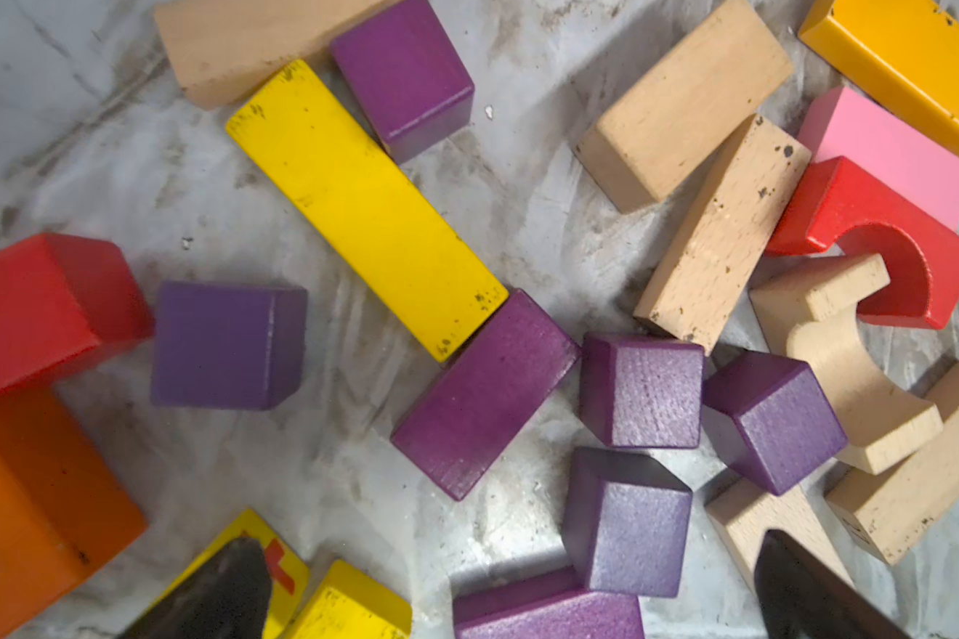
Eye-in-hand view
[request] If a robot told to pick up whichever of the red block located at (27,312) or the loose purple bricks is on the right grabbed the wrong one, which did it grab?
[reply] the red block
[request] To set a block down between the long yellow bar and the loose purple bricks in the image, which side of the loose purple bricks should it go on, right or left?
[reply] left
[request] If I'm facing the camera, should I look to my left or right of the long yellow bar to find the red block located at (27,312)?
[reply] right
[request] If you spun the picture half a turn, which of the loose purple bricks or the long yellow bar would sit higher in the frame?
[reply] the loose purple bricks
